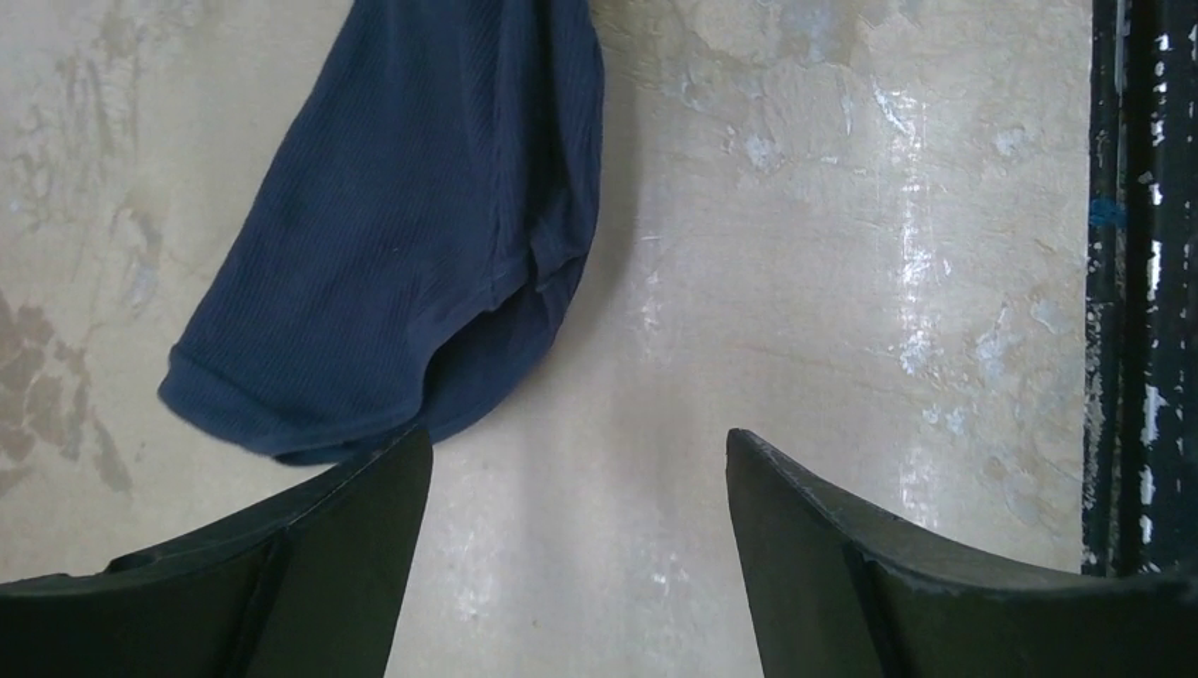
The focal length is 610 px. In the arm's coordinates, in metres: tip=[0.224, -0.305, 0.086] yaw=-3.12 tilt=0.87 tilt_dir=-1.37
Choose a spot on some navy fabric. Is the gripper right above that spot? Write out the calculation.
Navy fabric: at (376, 321)
Going straight down, the gripper lands at: (628, 412)
Offset right in the picture ≈ -0.092 m
Offset up in the picture ≈ 0.032 m
Picture right, in the arm's axes = (cos(yaw), sin(yaw)) = (cos(-3.12), sin(-3.12)) = (-1.000, -0.022)
Picture up, in the arm's axes = (-sin(yaw), cos(yaw)) = (0.022, -1.000)
Move = offset right × picture right + offset up × picture up = -0.092 × (-1.000, -0.022) + 0.032 × (0.022, -1.000) = (0.093, -0.030) m
New position = tip + move = (0.224, -0.305) + (0.093, -0.030) = (0.317, -0.335) m
Length of the move = √(0.093² + (-0.030)²) = 0.098 m
Lined up (within 0.02 m)? 0.098 ≥ 0.02, so no
